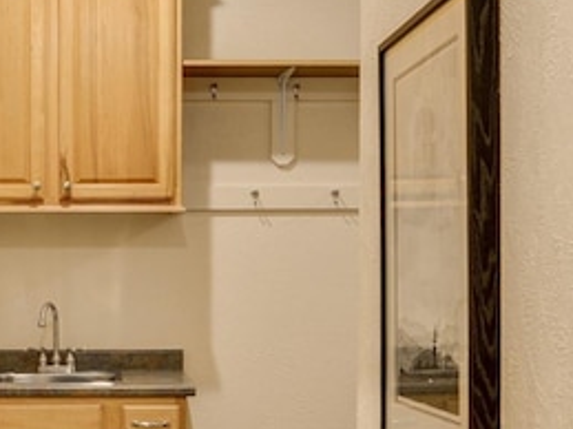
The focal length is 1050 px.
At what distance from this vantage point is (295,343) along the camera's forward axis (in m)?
4.33

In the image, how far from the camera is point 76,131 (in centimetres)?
391

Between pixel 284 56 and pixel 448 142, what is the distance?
274 cm

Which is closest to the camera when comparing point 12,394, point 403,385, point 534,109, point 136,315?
point 534,109

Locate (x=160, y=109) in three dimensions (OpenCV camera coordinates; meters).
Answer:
(-0.48, -0.39, 3.95)

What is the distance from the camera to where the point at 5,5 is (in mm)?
3902

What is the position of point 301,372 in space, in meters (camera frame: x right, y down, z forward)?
(0.06, 0.65, 4.33)

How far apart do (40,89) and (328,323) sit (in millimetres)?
1504

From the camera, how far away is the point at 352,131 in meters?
4.39

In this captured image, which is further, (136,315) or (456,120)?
(136,315)

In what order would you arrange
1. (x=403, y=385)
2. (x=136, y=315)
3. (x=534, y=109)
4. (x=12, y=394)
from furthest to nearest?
1. (x=136, y=315)
2. (x=12, y=394)
3. (x=403, y=385)
4. (x=534, y=109)

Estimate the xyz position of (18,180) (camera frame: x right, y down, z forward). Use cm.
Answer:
(-101, -13, 388)

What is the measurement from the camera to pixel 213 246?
14.1 ft

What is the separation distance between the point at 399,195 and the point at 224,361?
2.47 m

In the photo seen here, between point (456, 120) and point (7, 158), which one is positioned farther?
point (7, 158)

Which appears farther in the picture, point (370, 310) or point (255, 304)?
point (255, 304)

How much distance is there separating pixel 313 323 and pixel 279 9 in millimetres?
1290

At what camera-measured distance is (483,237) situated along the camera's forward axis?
1539 mm

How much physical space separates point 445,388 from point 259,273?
270 centimetres

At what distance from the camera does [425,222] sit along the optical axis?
5.85 feet

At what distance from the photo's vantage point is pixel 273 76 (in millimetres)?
4304

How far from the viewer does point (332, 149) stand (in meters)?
4.39

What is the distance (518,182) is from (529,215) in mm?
61
